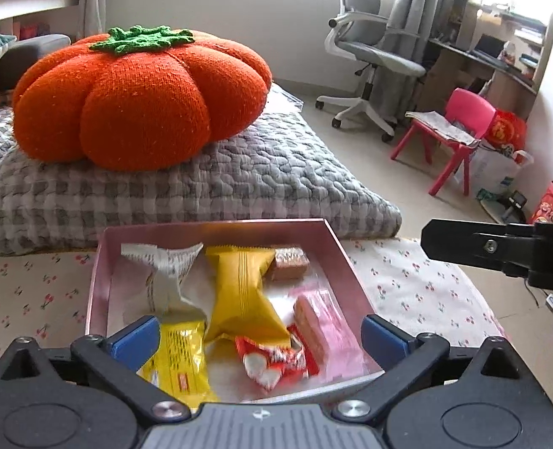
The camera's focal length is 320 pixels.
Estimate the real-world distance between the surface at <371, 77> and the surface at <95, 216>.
6.0 ft
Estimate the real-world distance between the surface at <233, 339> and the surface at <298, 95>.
6.9 ft
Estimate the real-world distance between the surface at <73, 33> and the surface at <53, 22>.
0.6 ft
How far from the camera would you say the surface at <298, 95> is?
6.8 ft
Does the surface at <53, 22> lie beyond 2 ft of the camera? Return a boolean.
true
